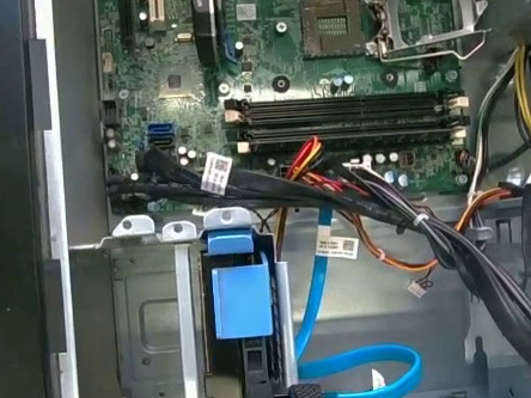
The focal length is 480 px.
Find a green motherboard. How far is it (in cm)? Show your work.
Position in the image: (295, 20)
Endpoints: (101, 62), (458, 62)
Span in pixels = 458 − 101 = 357 px
True span ≈ 24.1 cm
Distance from the camera = focal length × true span ÷ span in pixels = 480 × 24.1 ÷ 357 = 32.4 cm
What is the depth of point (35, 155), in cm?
15.8
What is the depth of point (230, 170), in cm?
24.1
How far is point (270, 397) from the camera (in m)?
0.164
